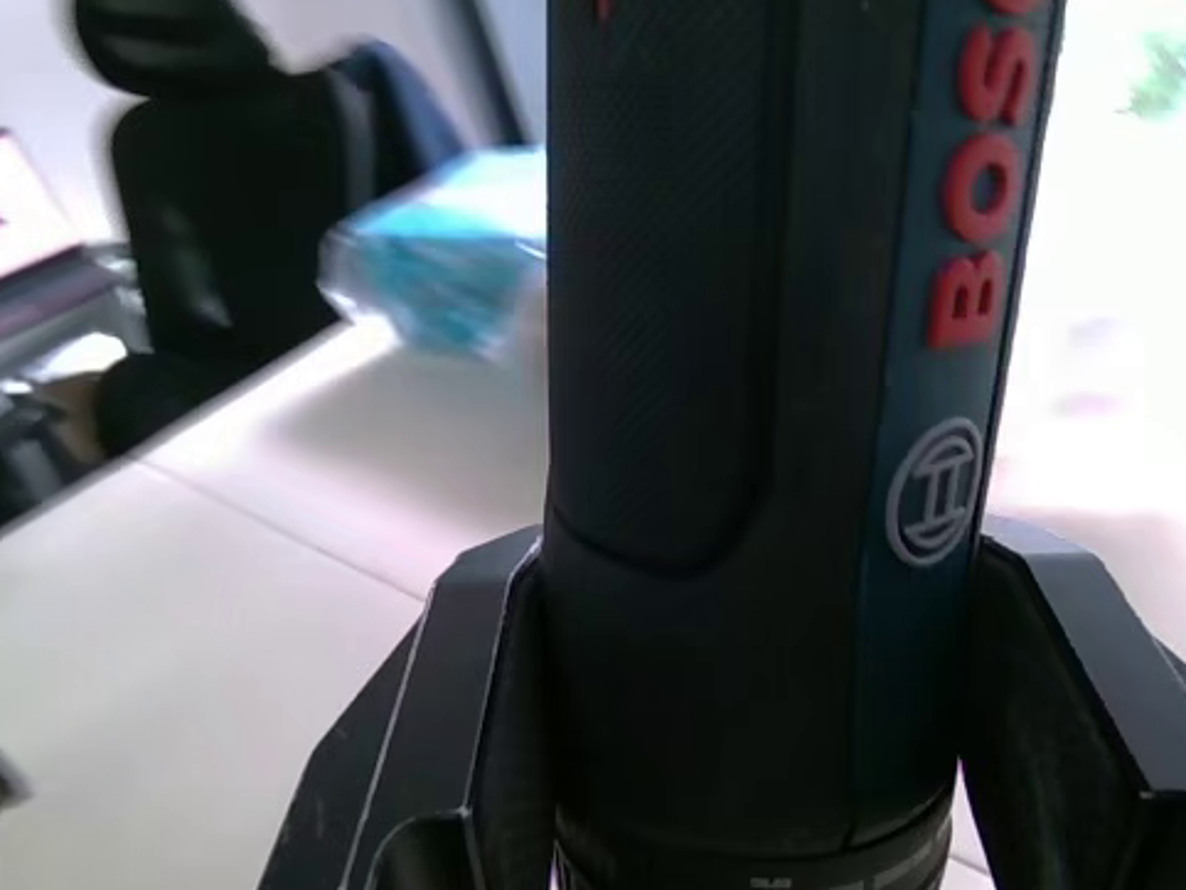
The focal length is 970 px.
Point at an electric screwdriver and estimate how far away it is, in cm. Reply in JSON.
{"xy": [800, 99], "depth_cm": 5.6}
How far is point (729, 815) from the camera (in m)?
0.075
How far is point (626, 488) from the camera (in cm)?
6.9
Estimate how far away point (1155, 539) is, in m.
0.358
